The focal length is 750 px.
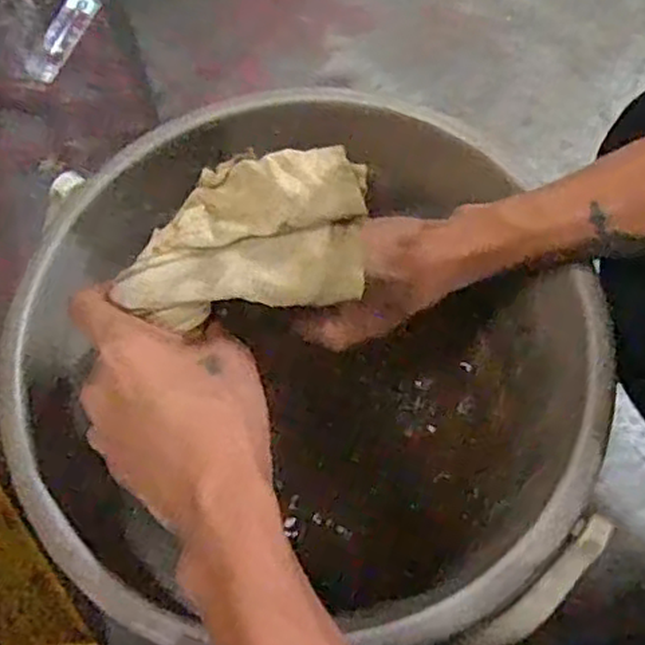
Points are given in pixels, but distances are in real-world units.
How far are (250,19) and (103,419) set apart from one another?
655 mm

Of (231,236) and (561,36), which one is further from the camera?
(561,36)

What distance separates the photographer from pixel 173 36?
33.93 inches

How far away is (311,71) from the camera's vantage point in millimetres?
837

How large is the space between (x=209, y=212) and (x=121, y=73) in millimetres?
572

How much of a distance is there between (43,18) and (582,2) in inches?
23.41

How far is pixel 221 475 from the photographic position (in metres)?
0.315

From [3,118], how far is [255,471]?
25.94 inches

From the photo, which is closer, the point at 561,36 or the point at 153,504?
the point at 153,504

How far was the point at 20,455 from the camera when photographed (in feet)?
1.266

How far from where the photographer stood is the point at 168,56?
85.5cm

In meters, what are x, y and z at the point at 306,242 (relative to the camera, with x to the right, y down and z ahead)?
(-0.007, -0.035, 0.332)

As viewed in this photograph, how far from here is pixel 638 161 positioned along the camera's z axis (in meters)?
0.335

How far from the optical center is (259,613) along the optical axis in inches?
11.05

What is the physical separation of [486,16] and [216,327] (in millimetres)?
626

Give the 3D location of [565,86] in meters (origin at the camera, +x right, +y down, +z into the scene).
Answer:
(0.258, -0.251, 0.799)

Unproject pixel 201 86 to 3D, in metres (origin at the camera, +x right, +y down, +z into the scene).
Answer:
(-0.135, -0.264, 0.844)

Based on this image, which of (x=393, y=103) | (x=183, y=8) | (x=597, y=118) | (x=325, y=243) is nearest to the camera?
(x=325, y=243)

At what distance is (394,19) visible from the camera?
84.6 cm

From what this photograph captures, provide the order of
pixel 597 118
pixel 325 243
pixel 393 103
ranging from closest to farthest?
pixel 325 243 → pixel 393 103 → pixel 597 118

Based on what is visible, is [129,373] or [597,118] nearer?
[129,373]

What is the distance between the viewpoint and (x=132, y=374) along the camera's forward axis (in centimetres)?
33.3

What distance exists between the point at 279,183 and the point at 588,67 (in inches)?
23.77
